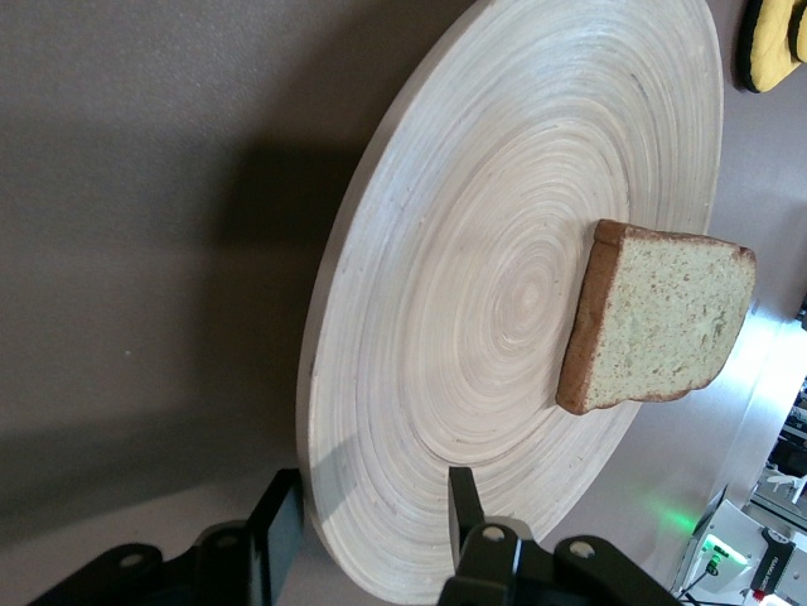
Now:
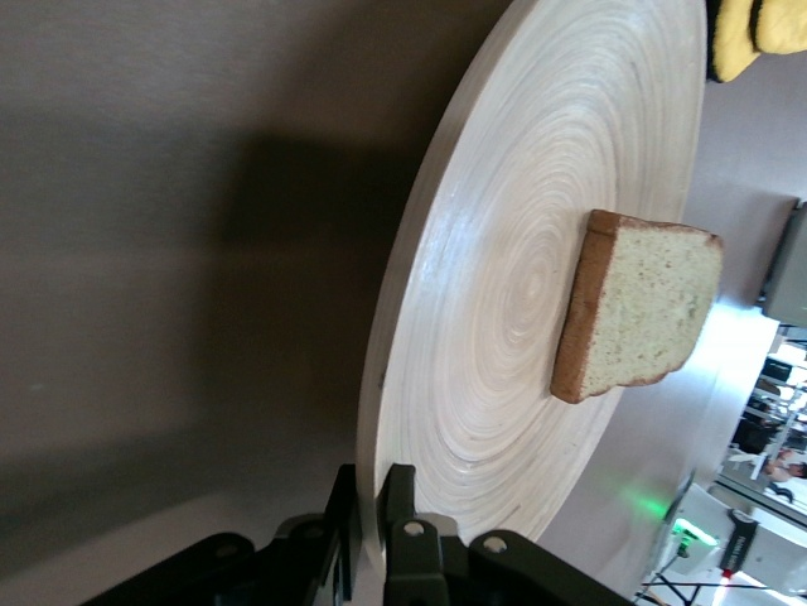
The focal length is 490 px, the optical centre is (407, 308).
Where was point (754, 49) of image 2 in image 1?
[794, 60]
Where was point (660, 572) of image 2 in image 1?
[687, 589]
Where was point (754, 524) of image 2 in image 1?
[790, 546]
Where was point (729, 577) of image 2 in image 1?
[761, 599]
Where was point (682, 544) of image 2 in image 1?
[712, 561]
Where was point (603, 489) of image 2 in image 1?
[627, 496]
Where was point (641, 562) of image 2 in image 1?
[667, 576]
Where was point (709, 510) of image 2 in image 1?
[741, 528]
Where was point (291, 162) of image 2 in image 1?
[337, 169]
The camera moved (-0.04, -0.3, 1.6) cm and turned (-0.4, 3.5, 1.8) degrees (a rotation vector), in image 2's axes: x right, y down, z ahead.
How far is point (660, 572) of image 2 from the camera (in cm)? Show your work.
In image 1: (687, 589)
Lens distortion: small
Without the rotation = (687, 589) rotated by (0.4, -3.5, -1.8) degrees = (656, 567)
Parallax in y = 567 - 572 = -5 px, too small to triangulate
Depth by eye ≈ 106.3 cm
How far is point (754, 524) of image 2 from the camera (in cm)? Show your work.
In image 1: (790, 546)
Lens distortion: small
Without the rotation = (790, 546) rotated by (0.4, -3.5, -1.8) degrees = (750, 520)
Parallax in x = 750 - 754 = -4 px, too small to triangulate
Depth by eye ≈ 100.1 cm
